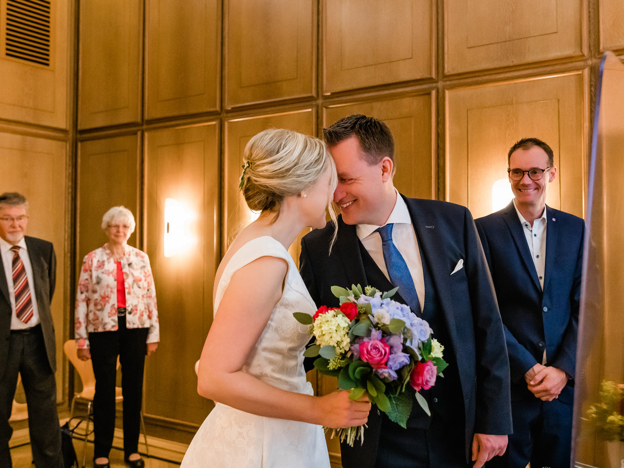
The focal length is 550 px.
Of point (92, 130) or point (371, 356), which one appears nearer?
point (371, 356)

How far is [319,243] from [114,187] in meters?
4.40

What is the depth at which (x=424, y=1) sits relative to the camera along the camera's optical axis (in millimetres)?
4135

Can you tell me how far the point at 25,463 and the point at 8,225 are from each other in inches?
85.3

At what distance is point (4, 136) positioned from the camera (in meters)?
5.71

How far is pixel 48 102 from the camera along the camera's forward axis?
6074 millimetres

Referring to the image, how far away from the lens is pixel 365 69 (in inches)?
174

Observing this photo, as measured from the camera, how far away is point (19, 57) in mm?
5819

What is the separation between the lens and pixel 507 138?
12.4 ft

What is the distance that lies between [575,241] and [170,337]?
12.7 feet

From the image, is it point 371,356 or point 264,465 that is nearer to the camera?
point 371,356

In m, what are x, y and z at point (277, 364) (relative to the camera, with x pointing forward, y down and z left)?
(1.72, 0.41, 0.11)

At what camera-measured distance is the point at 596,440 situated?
65cm

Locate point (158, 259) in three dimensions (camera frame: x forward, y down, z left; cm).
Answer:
(553, 26, 157)

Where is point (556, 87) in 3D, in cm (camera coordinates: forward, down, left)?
(364, -96, -161)

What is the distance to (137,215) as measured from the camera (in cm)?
567

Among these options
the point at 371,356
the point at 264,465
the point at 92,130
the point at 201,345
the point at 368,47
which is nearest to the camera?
the point at 371,356

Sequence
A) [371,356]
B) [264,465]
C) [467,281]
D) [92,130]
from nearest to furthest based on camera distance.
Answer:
1. [371,356]
2. [264,465]
3. [467,281]
4. [92,130]

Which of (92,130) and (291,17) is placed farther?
(92,130)

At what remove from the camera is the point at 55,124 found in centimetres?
612

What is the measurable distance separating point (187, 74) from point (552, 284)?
4.02 m

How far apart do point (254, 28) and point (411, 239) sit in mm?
3618

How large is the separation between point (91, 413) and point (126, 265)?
1.45 metres
